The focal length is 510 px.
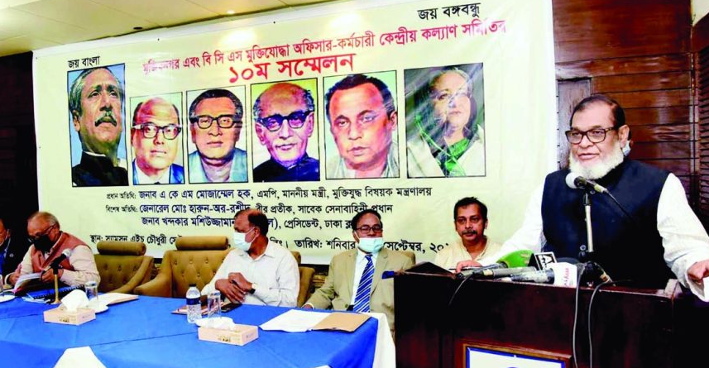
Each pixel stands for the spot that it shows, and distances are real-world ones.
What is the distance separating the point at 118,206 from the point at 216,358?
320 cm

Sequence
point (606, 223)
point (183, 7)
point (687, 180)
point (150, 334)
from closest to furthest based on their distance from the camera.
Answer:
1. point (606, 223)
2. point (150, 334)
3. point (687, 180)
4. point (183, 7)

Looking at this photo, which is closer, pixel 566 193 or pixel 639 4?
pixel 566 193

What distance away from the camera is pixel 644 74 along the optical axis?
10.4 feet

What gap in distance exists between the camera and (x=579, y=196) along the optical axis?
1900 millimetres

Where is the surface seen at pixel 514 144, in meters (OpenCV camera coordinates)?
(1.07, -0.26, 3.41)

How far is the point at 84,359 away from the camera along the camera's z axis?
6.82 feet

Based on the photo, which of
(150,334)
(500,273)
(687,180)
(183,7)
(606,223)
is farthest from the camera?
(183,7)

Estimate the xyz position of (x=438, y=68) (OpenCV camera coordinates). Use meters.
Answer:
(0.59, -0.81, 3.59)

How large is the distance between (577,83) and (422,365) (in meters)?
2.49

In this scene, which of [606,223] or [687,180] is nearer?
[606,223]

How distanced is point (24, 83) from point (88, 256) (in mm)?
2503

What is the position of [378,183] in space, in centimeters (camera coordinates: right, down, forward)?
(18, -1, 377)

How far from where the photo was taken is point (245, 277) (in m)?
3.33

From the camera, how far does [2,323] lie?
2516 mm

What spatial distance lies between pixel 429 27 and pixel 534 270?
2547 mm

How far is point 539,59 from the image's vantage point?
3.35 meters

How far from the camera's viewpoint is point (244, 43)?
4148mm

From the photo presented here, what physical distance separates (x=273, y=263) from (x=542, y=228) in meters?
1.82

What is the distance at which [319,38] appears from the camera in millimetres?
3918

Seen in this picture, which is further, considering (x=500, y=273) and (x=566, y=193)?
(x=566, y=193)

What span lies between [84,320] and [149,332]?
432mm

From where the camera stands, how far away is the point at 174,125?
4.37 m
